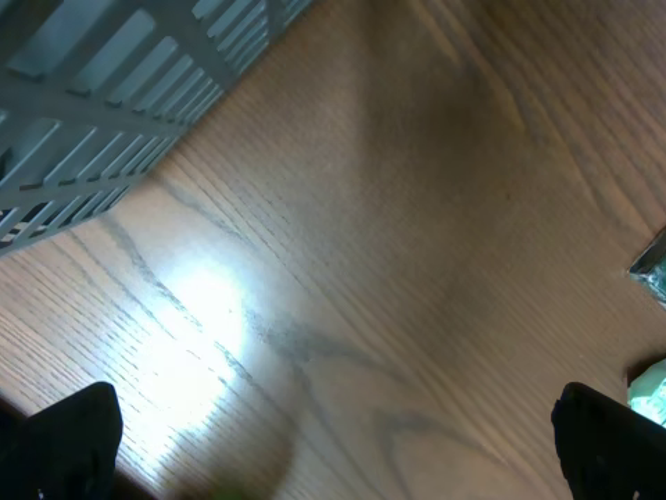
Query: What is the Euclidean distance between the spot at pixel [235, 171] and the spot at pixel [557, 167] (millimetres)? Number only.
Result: 219
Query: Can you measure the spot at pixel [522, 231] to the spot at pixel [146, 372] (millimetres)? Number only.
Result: 283
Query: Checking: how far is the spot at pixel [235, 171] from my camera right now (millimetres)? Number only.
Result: 300
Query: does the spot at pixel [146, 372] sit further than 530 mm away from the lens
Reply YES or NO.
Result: NO
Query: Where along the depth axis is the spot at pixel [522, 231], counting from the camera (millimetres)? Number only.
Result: 314
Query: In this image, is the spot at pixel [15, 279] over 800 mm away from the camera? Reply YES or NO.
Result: NO
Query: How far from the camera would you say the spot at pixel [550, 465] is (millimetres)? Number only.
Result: 343
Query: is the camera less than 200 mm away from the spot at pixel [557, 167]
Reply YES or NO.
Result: NO
